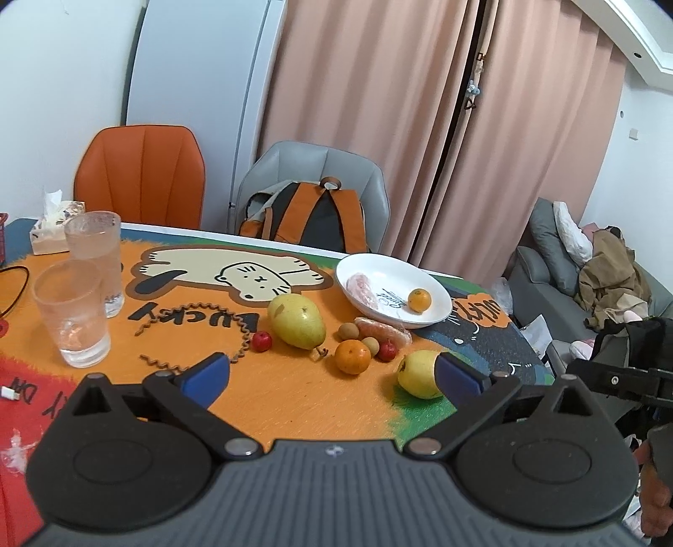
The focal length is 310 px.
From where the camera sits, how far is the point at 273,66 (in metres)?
1.231

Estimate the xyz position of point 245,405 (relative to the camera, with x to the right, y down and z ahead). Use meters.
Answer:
(-0.089, 0.128, 0.293)

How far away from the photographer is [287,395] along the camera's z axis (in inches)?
12.51

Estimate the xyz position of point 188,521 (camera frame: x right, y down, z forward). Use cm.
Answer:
(-2.3, 3.9, 3.5)

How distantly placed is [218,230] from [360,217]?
0.603m

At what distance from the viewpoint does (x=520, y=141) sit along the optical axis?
152.5 cm

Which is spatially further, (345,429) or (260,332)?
(260,332)

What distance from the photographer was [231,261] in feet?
1.712

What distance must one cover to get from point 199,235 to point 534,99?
6.474 ft

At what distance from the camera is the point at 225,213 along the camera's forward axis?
114.8 centimetres

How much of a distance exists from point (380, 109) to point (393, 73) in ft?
0.705

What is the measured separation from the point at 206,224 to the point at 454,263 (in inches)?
59.88

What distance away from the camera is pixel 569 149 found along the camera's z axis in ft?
5.235

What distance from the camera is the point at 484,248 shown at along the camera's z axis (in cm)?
191.5

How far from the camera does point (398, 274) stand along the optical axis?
57.9cm

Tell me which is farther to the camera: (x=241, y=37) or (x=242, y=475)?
(x=241, y=37)

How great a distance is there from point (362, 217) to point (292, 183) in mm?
237

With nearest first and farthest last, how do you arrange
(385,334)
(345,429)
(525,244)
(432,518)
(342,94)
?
(432,518) → (345,429) → (385,334) → (342,94) → (525,244)

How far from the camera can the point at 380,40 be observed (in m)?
1.212

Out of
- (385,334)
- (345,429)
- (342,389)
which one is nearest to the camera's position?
(345,429)

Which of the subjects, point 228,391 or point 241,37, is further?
point 241,37

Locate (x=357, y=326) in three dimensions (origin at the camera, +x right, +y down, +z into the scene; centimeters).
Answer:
(3.3, 6.2, 41.5)

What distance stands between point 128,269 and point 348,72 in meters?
1.403
